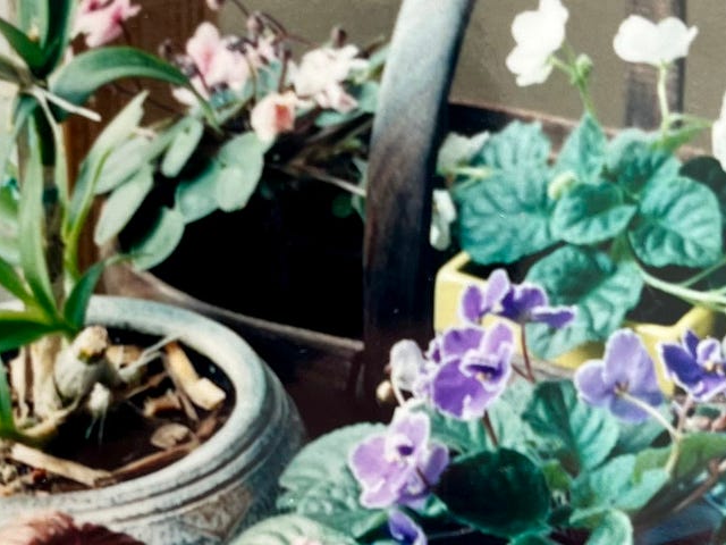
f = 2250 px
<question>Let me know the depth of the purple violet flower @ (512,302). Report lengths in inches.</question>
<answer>29.1 inches</answer>
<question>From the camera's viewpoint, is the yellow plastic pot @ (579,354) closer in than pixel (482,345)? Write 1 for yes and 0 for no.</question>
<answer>0</answer>
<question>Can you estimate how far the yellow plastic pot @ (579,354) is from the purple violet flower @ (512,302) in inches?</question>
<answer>3.9 inches</answer>
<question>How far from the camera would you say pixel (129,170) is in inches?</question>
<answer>32.5 inches</answer>
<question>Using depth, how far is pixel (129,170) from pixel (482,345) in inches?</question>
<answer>6.9 inches</answer>
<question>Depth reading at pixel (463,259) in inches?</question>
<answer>34.1 inches</answer>
